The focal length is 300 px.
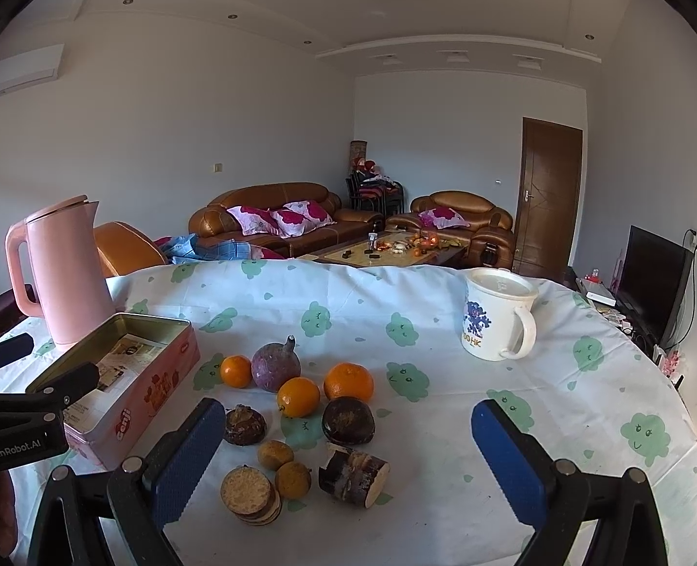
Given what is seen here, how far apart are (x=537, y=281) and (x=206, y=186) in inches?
114.58

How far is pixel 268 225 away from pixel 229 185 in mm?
832

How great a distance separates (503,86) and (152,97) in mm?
4196

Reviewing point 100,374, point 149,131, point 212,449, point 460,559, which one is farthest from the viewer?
point 149,131

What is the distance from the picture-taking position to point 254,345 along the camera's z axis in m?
0.363

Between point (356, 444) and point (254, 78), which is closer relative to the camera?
point (356, 444)

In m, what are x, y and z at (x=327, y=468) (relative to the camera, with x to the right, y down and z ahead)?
(-0.014, 0.120, 0.168)

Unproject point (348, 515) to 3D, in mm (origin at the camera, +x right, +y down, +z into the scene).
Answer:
(1, 158, 159)

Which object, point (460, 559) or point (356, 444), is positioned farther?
point (356, 444)

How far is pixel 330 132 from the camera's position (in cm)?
396.2

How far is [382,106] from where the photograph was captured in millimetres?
4066

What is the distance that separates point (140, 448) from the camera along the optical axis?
0.625 feet

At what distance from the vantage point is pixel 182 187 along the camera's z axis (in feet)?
7.807

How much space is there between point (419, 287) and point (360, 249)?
162.8 centimetres

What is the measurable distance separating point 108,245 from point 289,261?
1.216 m

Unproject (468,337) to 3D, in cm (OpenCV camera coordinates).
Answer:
(15.4, 6.8, 35.7)

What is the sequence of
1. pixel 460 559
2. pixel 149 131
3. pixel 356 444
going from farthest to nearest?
pixel 149 131 > pixel 356 444 > pixel 460 559

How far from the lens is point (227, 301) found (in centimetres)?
44.4

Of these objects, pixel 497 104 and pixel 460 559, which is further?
pixel 497 104

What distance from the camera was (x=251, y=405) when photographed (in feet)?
0.860

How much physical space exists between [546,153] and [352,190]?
2.859 meters

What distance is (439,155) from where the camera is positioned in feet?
12.757

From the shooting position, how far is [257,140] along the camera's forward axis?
2.973 meters
